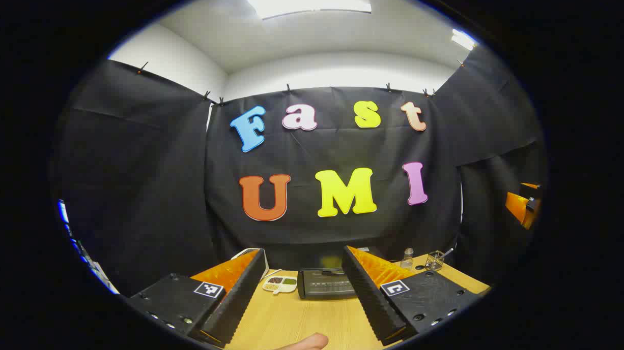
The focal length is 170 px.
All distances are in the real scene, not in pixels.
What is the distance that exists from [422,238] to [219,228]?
1351mm

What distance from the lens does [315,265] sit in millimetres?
824

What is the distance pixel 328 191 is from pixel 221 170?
2.305 ft

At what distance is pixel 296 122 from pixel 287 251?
946 mm

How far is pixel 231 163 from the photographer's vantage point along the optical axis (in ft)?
3.274

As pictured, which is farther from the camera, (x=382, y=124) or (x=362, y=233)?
(x=382, y=124)

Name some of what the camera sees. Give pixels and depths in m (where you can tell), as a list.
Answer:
- table (306, 319)
- small dish (280, 284): 0.591 m
- oven (327, 283): 0.478 m
- bottle (408, 258): 0.518 m
- glass (435, 260)

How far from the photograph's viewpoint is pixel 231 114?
1074 mm

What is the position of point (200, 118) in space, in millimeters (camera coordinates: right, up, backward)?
(-788, 476, -901)

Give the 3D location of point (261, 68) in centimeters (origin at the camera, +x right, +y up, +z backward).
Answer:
(-57.8, 147.2, -149.0)

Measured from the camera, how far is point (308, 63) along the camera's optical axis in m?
1.485

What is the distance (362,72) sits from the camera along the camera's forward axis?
1.320 metres

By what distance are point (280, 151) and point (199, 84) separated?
1.271 m

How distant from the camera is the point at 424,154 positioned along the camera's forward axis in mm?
917

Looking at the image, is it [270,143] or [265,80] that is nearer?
[270,143]

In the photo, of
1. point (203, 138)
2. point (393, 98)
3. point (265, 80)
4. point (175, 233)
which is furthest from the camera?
point (265, 80)

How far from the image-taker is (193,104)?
83.7cm

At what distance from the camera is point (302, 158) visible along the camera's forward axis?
0.993 metres
